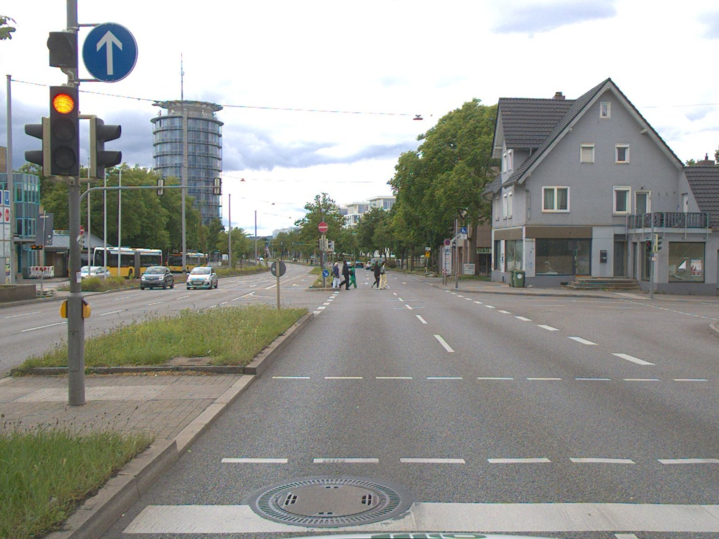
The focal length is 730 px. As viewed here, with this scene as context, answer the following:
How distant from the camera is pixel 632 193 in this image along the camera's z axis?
142 feet

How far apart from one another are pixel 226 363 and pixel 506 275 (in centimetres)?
4117

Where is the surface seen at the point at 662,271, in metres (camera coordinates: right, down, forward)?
(16.71, 0.08, 39.36)

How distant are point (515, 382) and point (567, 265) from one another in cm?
3582

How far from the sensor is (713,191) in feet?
135

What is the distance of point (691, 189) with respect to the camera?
41749 mm

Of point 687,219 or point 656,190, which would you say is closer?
point 687,219

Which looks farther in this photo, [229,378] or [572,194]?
[572,194]

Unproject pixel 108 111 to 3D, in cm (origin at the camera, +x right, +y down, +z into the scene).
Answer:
(-264, -159, 774)

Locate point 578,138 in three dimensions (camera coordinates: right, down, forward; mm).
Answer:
(13209, -7540, 43268)

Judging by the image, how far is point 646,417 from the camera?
7.38 m

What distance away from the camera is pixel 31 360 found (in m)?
11.6

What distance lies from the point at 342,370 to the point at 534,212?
34863 mm

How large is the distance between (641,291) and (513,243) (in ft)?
31.0

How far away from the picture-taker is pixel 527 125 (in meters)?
47.1

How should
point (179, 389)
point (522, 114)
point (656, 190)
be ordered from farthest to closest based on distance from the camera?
point (522, 114) → point (656, 190) → point (179, 389)

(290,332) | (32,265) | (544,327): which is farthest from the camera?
(32,265)

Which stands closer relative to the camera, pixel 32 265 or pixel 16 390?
pixel 16 390

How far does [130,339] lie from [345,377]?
368 cm

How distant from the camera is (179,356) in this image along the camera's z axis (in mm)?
10685

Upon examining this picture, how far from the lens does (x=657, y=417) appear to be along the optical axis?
7343 mm

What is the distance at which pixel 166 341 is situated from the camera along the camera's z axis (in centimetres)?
1175

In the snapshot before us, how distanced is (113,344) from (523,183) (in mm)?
36272
